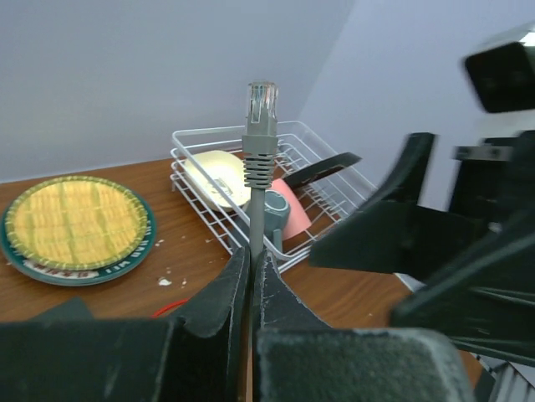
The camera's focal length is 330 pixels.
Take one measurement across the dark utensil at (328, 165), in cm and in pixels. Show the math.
Actual size ≈ 15.8 cm
Edge pixels: (286, 184), (355, 154)
Apparent size = √((355 − 286)² + (184 − 154)²) = 75 px
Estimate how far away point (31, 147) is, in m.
0.499
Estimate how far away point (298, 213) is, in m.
0.599
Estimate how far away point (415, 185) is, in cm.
22.1
